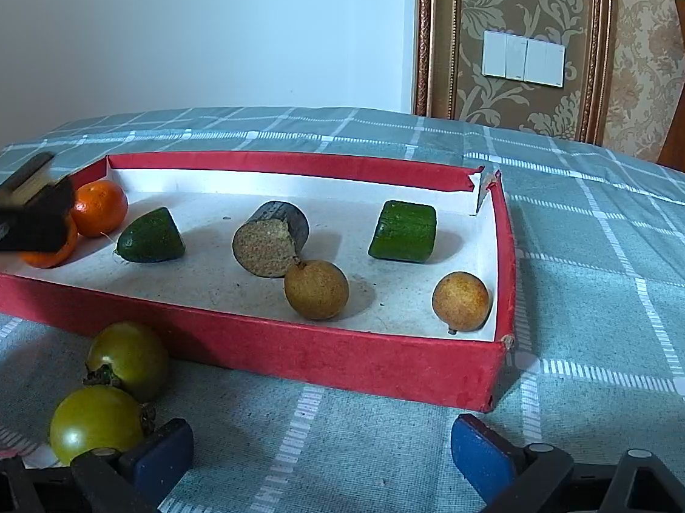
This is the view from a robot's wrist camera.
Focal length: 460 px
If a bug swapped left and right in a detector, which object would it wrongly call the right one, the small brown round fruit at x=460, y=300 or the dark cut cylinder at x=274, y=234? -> The dark cut cylinder
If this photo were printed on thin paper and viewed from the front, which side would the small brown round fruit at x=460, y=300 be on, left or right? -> Right
